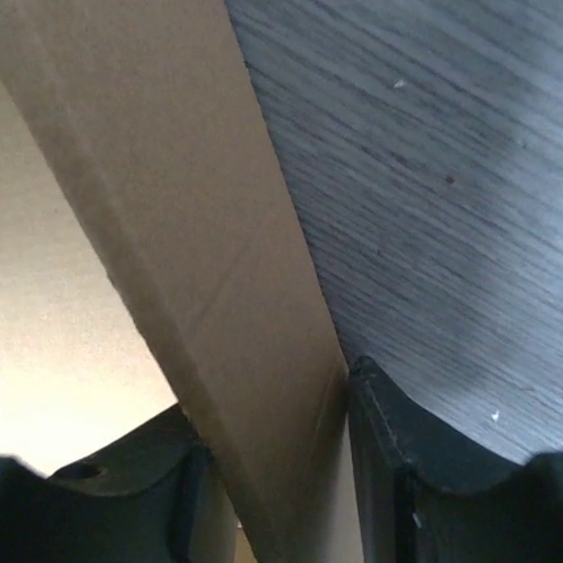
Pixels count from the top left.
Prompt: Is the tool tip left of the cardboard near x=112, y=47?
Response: No

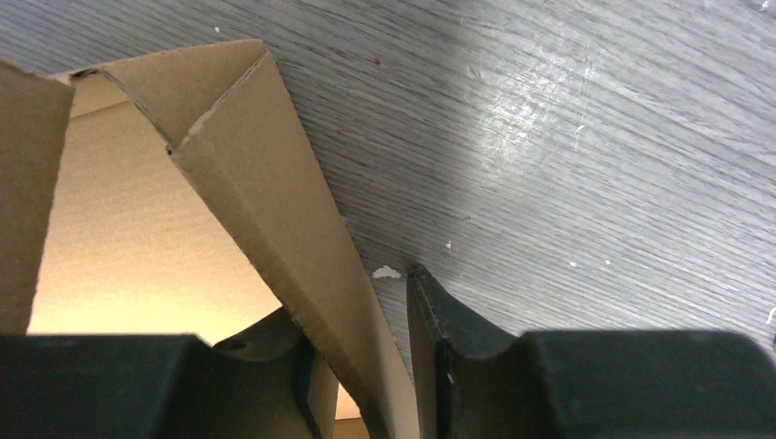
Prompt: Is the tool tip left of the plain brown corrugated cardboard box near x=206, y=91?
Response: No

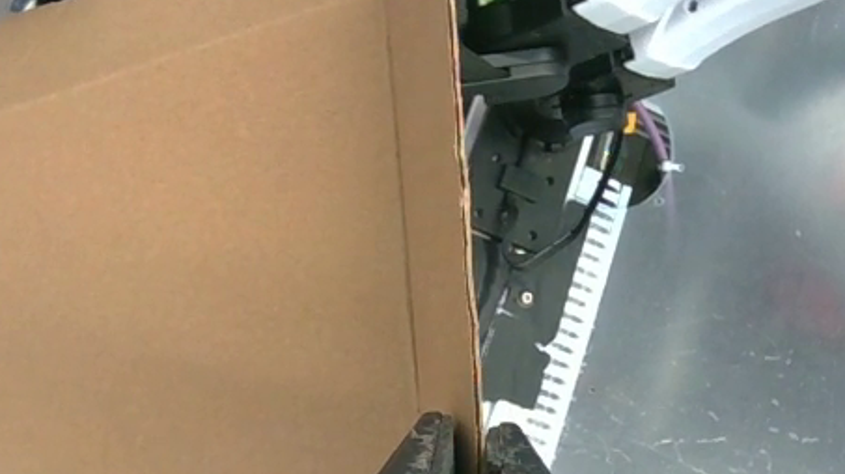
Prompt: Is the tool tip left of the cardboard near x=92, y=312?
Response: No

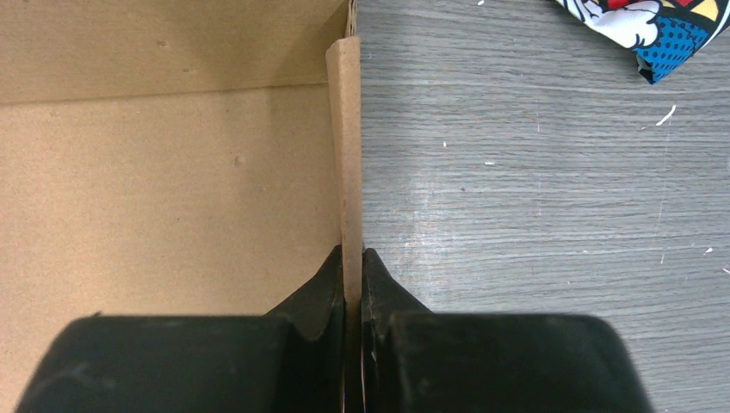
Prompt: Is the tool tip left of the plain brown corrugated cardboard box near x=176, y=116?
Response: No

